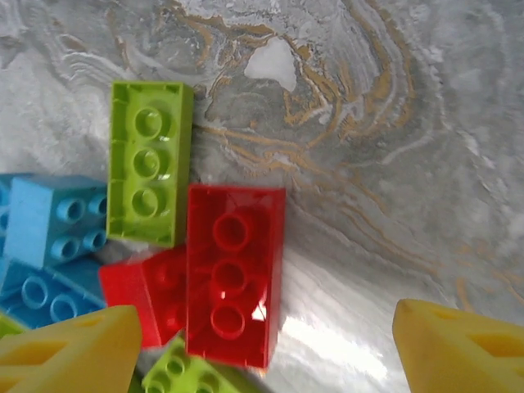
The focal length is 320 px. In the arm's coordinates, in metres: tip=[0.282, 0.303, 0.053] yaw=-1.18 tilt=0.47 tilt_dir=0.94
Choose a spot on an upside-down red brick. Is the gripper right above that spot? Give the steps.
Upside-down red brick: at (233, 274)
Spot straight below the gripper: (282, 292)
Offset right in the picture ≈ -0.017 m
Offset up in the picture ≈ 0.006 m
Picture right, in the arm's axes = (cos(yaw), sin(yaw)) = (cos(-1.18), sin(-1.18)) = (0.381, -0.925)
Picture up, in the arm's axes = (-sin(yaw), cos(yaw)) = (0.925, 0.381)
Move = offset right · picture right + offset up · picture up = -0.017 · (0.381, -0.925) + 0.006 · (0.925, 0.381) = (-0.001, 0.018) m
New position = tip + move = (0.282, 0.303) + (-0.001, 0.018) = (0.281, 0.321) m
Distance to move = √((-0.001)² + 0.018²) = 0.018 m
Lined up (within 0.02 m)? 0.018 < 0.02, so yes
